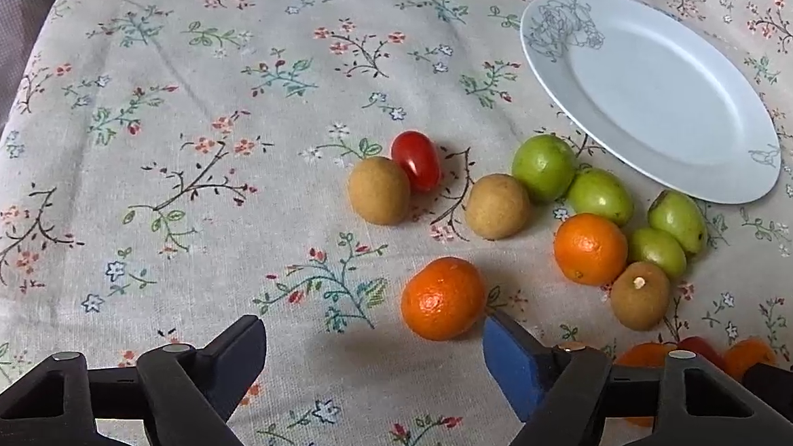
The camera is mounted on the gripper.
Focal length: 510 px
<question>Can I get the width of the orange seen at column 443, row 301?
1. 3.2 centimetres
2. 5.7 centimetres</question>
<answer>1</answer>
<question>Calculate the distance from the white plate seen at column 635, row 80 to the floral cloth seen at column 206, row 89.
1. 14.8 centimetres
2. 27.1 centimetres</question>
<answer>2</answer>
<question>I'd like the distance from the camera to the floral cloth.
1. 15.5 centimetres
2. 9.3 centimetres
3. 25.8 centimetres</question>
<answer>3</answer>
